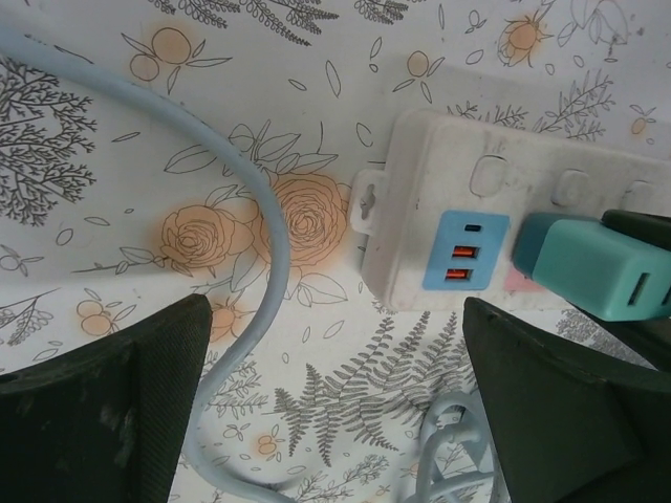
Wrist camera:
From the look of it, the spot at pixel column 450, row 96 is 169 mm from the camera.
From the look of it, the spot at pixel column 277, row 28 is 140 mm from the camera.
From the look of it, the spot at pixel column 70, row 115 is 131 mm from the camera.
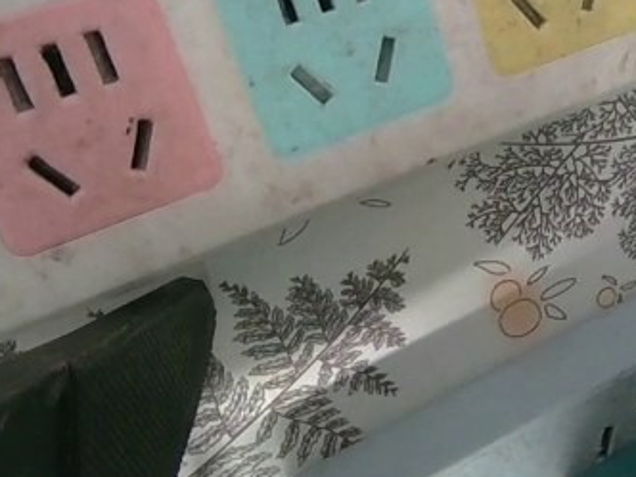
From the look of it, the spot at pixel column 60, row 184 is 119 mm from the camera.
From the look of it, the spot at pixel column 491, row 242 is 172 mm from the camera.
From the look of it, the spot at pixel column 613, row 451 is 159 mm from the camera.
